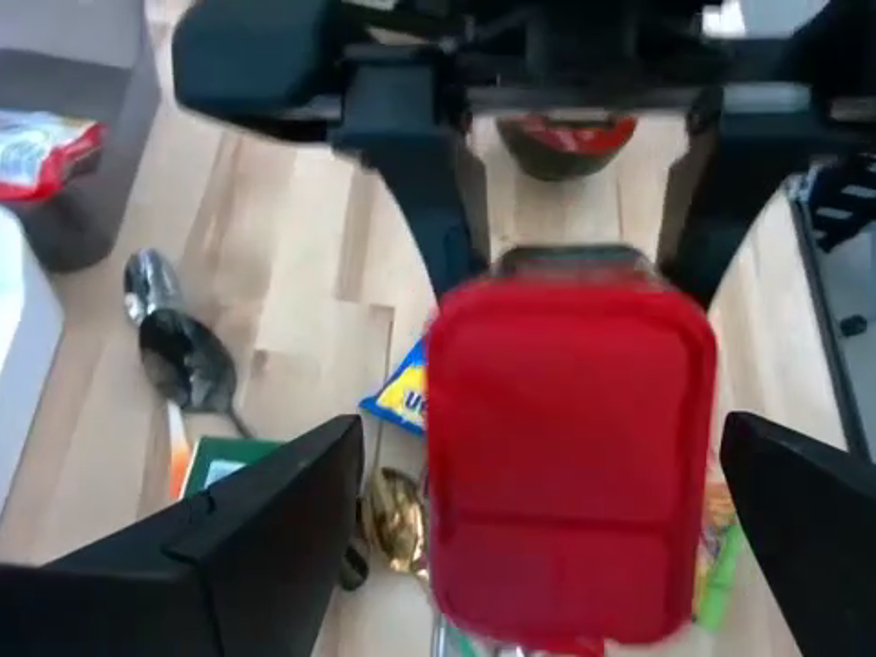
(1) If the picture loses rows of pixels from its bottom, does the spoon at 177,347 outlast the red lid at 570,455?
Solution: Yes
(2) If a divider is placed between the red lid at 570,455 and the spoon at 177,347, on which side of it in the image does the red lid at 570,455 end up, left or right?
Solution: Right
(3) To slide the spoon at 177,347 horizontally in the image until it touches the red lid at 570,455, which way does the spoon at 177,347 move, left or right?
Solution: Right
